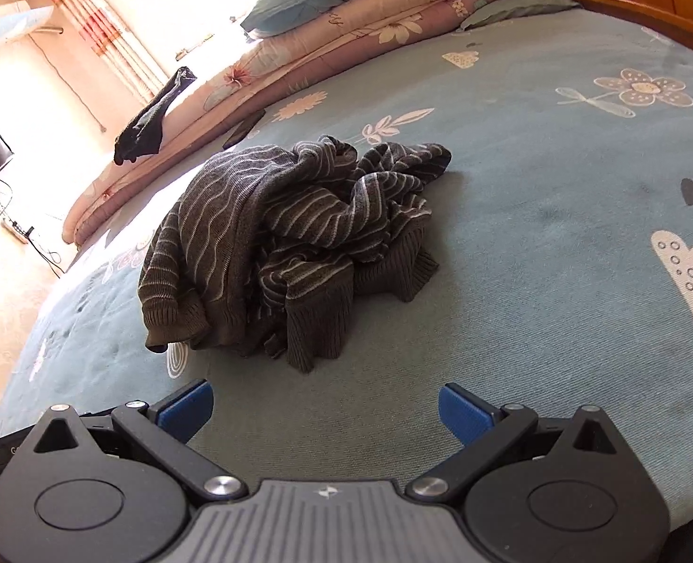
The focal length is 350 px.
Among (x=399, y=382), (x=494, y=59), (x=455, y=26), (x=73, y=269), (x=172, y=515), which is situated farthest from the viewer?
(x=73, y=269)

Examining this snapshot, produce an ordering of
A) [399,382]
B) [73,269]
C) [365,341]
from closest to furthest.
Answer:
[399,382] → [365,341] → [73,269]

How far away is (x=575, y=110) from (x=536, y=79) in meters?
0.124

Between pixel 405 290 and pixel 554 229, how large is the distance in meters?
0.131

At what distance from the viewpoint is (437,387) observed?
0.208m

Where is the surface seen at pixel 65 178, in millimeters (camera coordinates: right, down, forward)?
(-1764, -692, 1635)

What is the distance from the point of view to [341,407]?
229 mm

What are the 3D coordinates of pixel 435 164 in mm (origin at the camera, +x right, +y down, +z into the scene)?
(90, -118, 333)

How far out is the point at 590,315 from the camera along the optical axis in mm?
187

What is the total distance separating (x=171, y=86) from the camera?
3.270 ft

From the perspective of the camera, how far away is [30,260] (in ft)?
4.292

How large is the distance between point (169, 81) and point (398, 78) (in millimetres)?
886

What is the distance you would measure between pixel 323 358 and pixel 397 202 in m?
0.137

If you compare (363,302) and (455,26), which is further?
(455,26)

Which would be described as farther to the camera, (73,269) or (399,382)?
(73,269)

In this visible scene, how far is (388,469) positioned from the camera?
18.7 cm

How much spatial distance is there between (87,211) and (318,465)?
4.655 feet

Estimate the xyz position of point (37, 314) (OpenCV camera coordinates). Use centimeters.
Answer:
(-158.5, 14.0, 127.7)

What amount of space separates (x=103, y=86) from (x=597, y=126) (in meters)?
3.021

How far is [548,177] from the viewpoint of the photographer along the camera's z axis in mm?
277

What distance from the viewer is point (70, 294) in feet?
2.528

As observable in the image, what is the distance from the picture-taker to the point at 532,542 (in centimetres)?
3.8

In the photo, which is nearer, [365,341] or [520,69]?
[365,341]
